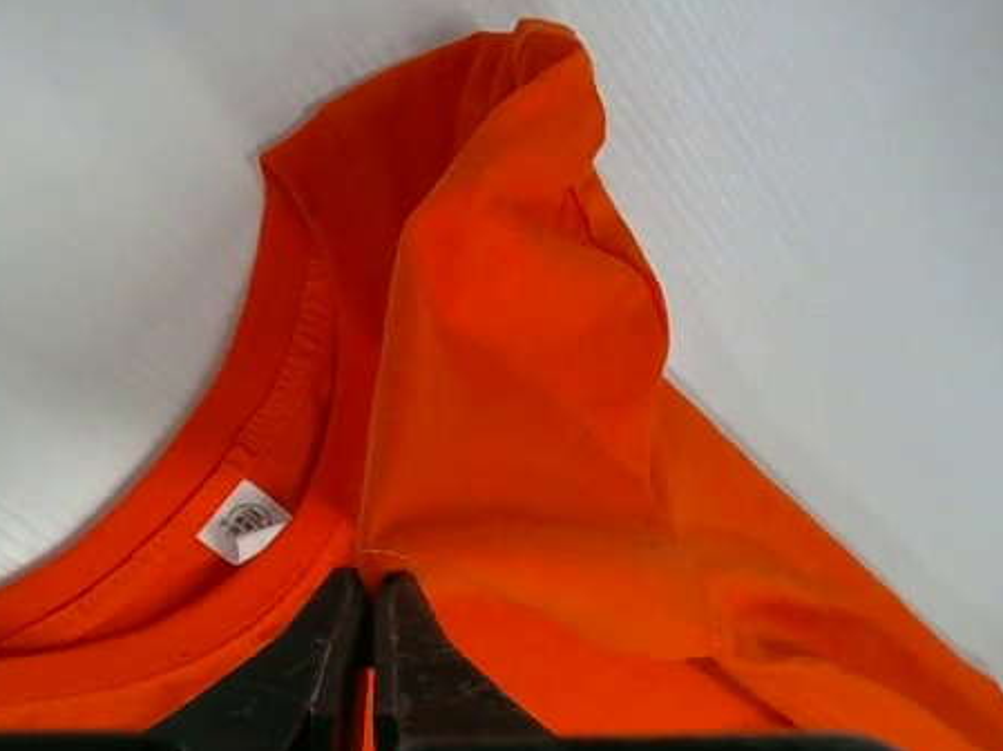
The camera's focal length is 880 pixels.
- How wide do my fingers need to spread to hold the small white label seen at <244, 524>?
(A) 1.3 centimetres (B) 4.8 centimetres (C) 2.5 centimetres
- (C) 2.5 centimetres
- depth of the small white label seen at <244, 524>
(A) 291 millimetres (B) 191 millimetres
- (A) 291 millimetres
